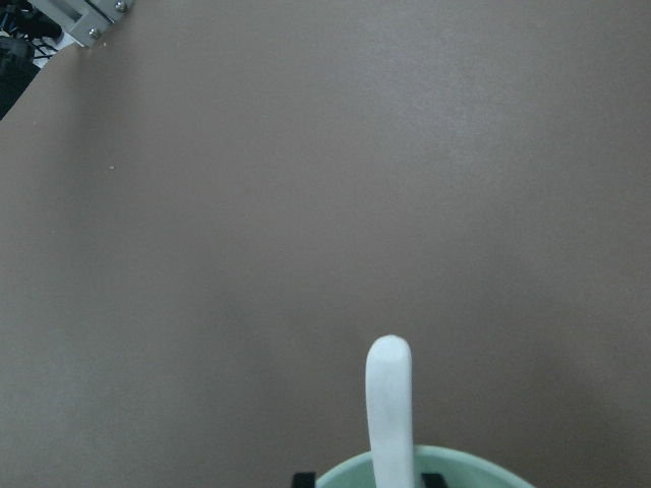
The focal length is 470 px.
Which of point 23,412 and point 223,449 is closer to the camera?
point 223,449

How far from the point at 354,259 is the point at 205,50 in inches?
8.63

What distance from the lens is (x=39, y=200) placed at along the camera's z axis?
1.308 feet

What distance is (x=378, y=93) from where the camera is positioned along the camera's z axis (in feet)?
0.968

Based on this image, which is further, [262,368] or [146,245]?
[146,245]

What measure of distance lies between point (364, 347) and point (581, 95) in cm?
17.5

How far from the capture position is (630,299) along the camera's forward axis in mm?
211

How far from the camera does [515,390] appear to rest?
8.64 inches

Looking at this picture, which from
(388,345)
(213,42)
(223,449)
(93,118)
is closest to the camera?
(388,345)

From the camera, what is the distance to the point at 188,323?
0.303 metres

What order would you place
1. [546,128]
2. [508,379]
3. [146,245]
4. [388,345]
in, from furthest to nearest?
1. [146,245]
2. [546,128]
3. [508,379]
4. [388,345]

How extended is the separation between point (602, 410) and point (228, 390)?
19.4cm

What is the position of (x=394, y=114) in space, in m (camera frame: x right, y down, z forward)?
(0.041, -0.078, 0.286)

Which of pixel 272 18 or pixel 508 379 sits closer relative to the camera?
pixel 508 379

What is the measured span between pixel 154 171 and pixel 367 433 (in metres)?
0.242

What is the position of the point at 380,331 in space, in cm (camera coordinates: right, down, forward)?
(2.9, 4.8, 25.2)

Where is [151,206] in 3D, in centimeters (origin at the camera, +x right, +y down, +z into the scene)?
(-12.9, -2.6, 34.5)

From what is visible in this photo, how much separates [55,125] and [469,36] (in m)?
0.357

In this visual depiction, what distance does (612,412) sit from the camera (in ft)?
0.664

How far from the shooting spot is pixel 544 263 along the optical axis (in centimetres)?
23.0

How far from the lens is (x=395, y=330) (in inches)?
9.83

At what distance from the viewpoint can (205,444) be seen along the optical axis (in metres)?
0.274

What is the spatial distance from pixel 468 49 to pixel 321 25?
0.108m
